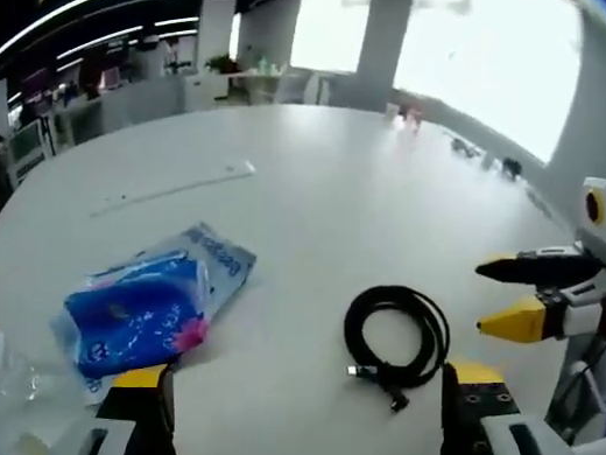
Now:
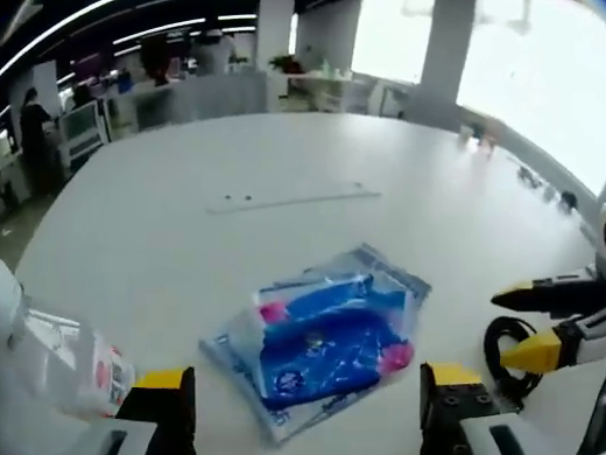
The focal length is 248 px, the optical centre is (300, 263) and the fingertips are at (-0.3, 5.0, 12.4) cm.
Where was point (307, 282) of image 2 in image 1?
[130, 264]
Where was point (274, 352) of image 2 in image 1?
[88, 325]
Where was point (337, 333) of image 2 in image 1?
[138, 308]
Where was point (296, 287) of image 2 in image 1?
[122, 269]
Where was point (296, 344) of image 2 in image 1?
[103, 318]
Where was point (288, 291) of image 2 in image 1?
[115, 273]
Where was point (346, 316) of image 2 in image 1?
[143, 291]
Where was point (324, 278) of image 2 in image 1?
[145, 259]
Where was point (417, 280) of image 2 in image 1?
[242, 251]
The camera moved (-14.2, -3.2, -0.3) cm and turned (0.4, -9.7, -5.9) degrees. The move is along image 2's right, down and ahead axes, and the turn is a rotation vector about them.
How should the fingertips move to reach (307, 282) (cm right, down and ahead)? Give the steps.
Match in image 1: (130, 264)
Lens distortion: too large to triangulate
Depth ≈ 25.0 cm
Right of the camera = (x − centre x) × depth / focal length = (307 − 300) × 25.0 / 248 = 0.7 cm
Down from the camera = (y − centre y) × depth / focal length = (282 − 263) × 25.0 / 248 = 1.9 cm
From the fingertips = (right, down, depth) − fingertips = (0.7, 1.9, 25.0) − (-0.3, 5.0, 12.4) = (1.0, -3.1, 12.6) cm
Between the fingers? no
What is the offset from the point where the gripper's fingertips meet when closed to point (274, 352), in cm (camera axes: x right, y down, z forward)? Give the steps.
Match in image 1: (88, 325)
Lens distortion: too large to triangulate
Depth ≈ 18.4 cm
Right of the camera ≈ -2.0 cm
Down from the camera ≈ 6.9 cm
From the fingertips = (right, down, depth) − fingertips = (-2.0, 6.9, 18.4) − (-0.3, 5.0, 12.4) = (-1.7, 1.9, 6.0) cm
Between the fingers? no
